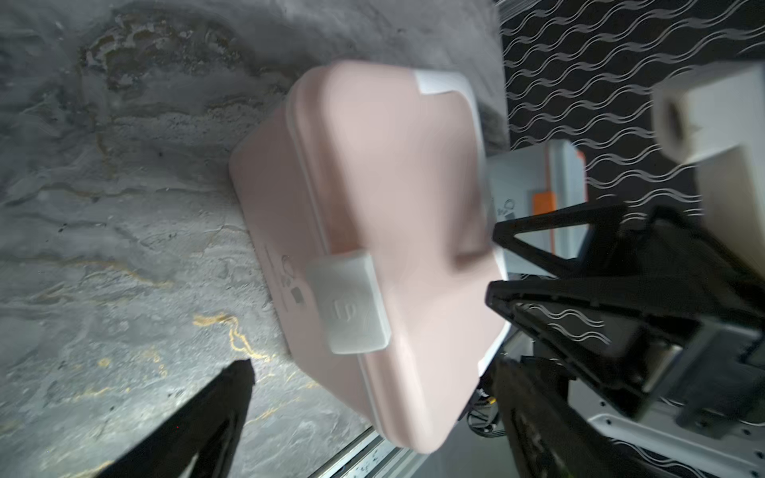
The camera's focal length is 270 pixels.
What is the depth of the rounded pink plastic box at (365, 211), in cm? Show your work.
True size ≈ 19.6 cm
Edge pixels: (340, 62), (406, 446)
Size in the image = √((406 − 340)² + (446 − 62)²) = 390 px
Distance from the camera = focal length × true size ÷ size in the image = 270 × 19.6 ÷ 390 = 13.6 cm
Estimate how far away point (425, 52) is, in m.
0.441
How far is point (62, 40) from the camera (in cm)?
16.5
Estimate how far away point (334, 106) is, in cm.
12.4
